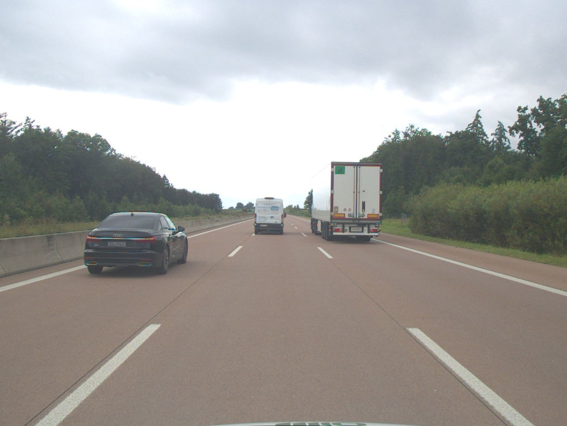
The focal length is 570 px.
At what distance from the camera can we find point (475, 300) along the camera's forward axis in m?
10.2

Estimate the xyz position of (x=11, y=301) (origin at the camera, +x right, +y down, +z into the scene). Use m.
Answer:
(-4.53, 1.41, 9.60)

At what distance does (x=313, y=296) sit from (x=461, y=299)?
267 centimetres

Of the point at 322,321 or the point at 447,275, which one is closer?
the point at 322,321

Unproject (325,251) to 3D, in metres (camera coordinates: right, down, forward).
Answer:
(1.65, 1.45, 22.41)

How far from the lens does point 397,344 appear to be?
6.76 metres

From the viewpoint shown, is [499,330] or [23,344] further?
[499,330]

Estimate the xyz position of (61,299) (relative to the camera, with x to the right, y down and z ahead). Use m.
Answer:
(-3.87, 1.43, 10.04)

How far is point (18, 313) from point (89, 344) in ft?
8.37

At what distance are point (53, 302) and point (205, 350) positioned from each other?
4.60 metres

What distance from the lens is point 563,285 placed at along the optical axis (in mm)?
12388

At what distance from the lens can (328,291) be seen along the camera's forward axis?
36.7 ft

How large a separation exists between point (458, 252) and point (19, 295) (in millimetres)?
17169

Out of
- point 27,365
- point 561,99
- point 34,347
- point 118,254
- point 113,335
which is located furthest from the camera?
point 561,99

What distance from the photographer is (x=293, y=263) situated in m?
17.1

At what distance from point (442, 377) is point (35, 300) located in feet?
24.8

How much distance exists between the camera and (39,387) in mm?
5041

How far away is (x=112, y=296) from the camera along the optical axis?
10.4 metres

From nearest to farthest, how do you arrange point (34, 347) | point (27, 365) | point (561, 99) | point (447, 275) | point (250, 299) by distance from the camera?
point (27, 365), point (34, 347), point (250, 299), point (447, 275), point (561, 99)

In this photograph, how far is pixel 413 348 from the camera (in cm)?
655

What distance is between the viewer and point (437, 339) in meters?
7.01

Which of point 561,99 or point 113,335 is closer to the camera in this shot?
point 113,335

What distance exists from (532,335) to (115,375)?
5.13 meters
